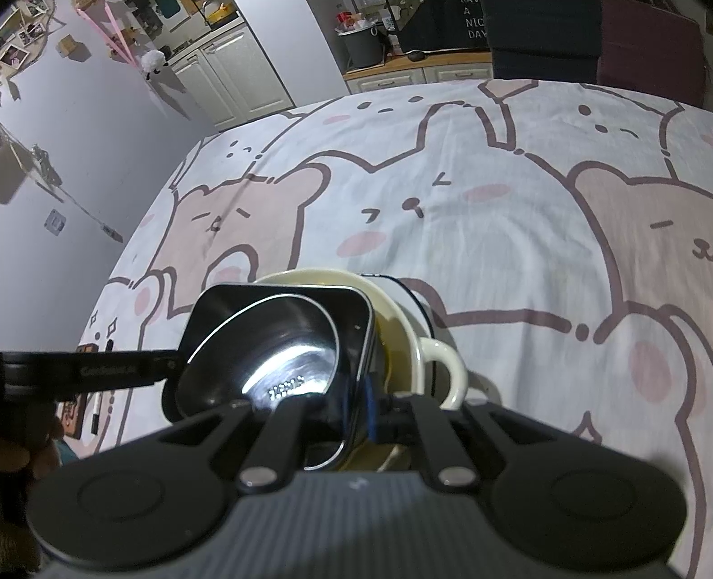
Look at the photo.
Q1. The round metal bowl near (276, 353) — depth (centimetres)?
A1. 18.8 centimetres

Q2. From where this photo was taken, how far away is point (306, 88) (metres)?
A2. 2.023 metres

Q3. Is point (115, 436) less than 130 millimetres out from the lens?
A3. no

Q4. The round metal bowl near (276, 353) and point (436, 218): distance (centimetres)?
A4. 21.8 centimetres

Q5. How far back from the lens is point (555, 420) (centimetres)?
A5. 19.7 centimetres

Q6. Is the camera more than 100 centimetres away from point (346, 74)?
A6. yes

